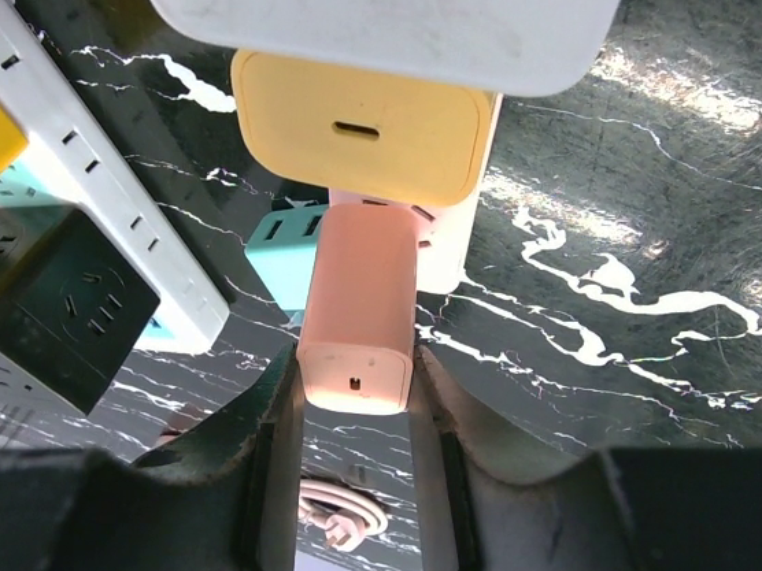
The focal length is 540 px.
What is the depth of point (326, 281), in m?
0.14
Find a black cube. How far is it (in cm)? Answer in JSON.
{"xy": [37, 300], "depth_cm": 18.4}
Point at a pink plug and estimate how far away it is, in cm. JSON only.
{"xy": [357, 297], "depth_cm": 13.2}
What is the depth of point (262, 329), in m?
0.29
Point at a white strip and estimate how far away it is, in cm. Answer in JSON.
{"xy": [100, 200], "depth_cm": 20.6}
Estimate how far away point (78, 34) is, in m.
0.18
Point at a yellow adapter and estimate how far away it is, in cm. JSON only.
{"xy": [359, 123], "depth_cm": 8.6}
